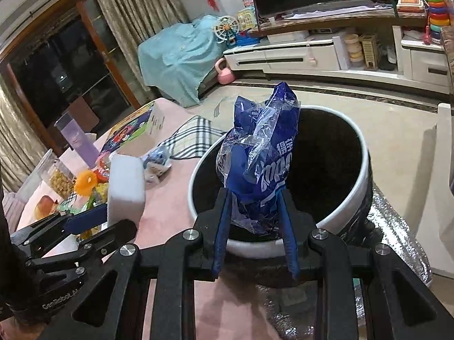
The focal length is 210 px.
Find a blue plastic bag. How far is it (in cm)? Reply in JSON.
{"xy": [252, 163], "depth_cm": 11.3}
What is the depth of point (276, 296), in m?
0.159
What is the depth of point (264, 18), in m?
1.459
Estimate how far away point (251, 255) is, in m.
0.154
